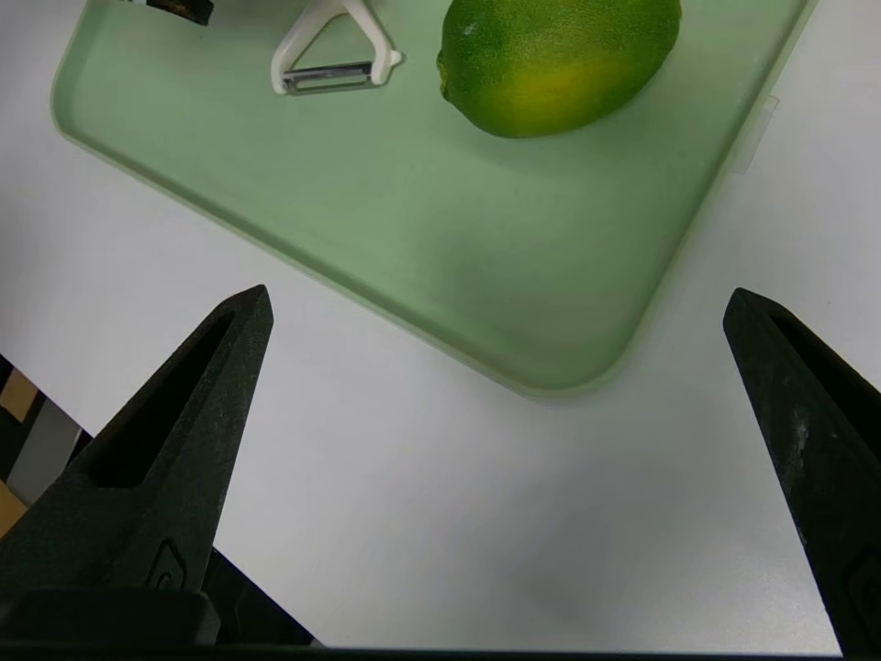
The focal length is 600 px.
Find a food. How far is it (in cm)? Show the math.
Position in the image: (547, 62)
Endpoints: (439, 68), (658, 68)
Size in the image = 658 - 439 = 219 px
Physical size ≈ 7.7 cm
Distance = focal length · physical size / size in the image = 600 · 7.7 / 219 = 21.1 cm
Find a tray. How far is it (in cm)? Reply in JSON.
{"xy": [498, 240], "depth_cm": 25.2}
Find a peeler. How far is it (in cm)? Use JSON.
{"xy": [360, 74], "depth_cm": 28.6}
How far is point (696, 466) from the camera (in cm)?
21.5
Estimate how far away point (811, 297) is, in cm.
20.7
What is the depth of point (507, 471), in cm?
24.1
